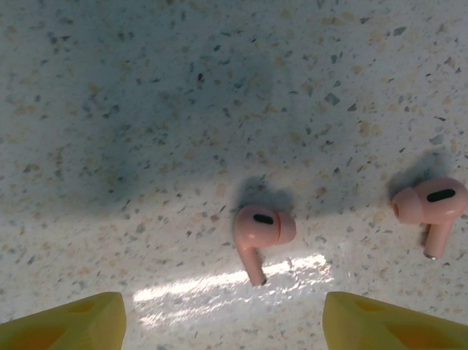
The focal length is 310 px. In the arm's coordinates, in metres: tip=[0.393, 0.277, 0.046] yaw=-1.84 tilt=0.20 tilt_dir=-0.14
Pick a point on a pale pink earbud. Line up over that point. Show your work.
Pale pink earbud: pixel (261, 228)
Going straight down, the gripper lands at: (225, 259)
Error right in the picture ≈ 0.013 m
Error up in the picture ≈ 0.018 m
Picture right, in the arm's axes = (cos(yaw), sin(yaw)) = (cos(-1.84), sin(-1.84)) = (-0.266, -0.964)
Picture up, in the arm's axes = (-sin(yaw), cos(yaw)) = (0.964, -0.266)
Move = error right · picture right + error up · picture up = 0.013 · (-0.266, -0.964) + 0.018 · (0.964, -0.266) = (0.014, -0.017) m
New position = tip + move = (0.393, 0.277) + (0.014, -0.017) = (0.407, 0.260) m
Length of the move = √(0.014² + (-0.017)²) = 0.022 m
Lined up before moving (within 0.02 m)? 0.022 ≥ 0.02, so no
